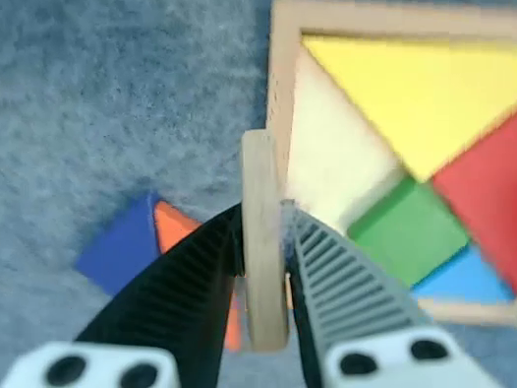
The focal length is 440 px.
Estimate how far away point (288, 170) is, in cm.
17.1
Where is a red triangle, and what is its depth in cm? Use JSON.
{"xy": [511, 180], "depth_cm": 16.5}
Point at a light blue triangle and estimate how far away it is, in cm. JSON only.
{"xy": [463, 275], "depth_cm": 17.9}
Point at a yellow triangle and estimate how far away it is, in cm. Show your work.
Pixel: (433, 93)
Opposite edges: (436, 171), (440, 40)
Span in pixels = √((440 - 436)² + (171 - 40)²) = 131 px
True span ≈ 4.6 cm
Distance from the camera = focal length × true span / span in pixels = 440 × 4.6 / 131 = 15.5 cm
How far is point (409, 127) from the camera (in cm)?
15.8
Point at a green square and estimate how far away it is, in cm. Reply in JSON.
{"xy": [410, 230], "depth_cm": 17.3}
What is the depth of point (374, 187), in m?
0.17
